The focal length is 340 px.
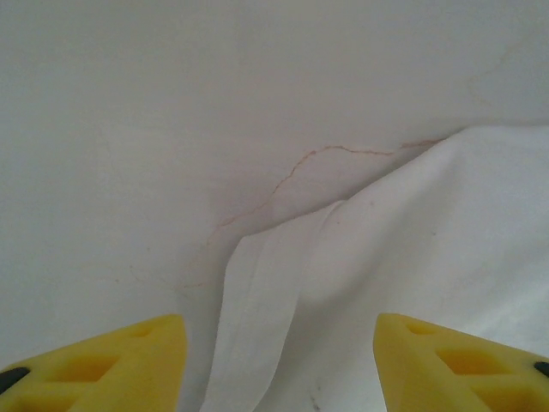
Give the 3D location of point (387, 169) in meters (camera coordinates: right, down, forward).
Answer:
(0.053, -0.017, 0.159)

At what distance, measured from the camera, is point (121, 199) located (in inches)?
5.82

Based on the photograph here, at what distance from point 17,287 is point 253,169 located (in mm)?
114

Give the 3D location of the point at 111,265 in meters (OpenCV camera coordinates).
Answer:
(-0.072, 0.026, 0.148)

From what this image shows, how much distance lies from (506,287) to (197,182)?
0.520 ft

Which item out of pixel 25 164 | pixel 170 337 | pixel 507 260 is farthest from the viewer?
pixel 507 260

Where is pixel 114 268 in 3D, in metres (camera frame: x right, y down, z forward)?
(-0.071, 0.028, 0.148)

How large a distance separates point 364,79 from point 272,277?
10.2 cm

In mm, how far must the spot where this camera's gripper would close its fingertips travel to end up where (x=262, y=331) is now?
65

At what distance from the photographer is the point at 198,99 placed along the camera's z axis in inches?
5.92

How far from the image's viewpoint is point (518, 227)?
16.6 cm

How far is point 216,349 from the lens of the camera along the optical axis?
0.152m

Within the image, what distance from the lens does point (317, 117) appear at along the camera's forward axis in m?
0.156

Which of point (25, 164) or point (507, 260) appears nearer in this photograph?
point (25, 164)

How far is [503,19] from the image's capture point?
164mm

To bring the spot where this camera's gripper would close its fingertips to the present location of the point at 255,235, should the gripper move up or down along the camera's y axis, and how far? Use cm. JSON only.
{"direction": "up", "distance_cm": 2.1}

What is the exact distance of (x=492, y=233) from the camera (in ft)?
0.540

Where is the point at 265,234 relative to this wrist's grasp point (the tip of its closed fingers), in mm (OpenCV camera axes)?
(-6, -22, 61)

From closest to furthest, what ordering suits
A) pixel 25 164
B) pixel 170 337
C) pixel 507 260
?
pixel 170 337 < pixel 25 164 < pixel 507 260

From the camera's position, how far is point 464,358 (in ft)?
0.235

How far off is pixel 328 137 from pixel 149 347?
0.116m

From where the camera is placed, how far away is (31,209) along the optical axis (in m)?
0.144

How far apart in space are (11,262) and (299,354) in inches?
5.25

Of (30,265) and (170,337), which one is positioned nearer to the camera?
(170,337)

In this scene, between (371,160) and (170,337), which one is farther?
(371,160)

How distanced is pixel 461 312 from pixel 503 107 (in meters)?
0.103

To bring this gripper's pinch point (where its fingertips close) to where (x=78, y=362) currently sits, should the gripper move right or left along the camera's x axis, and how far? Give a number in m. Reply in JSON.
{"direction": "left", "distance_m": 0.043}
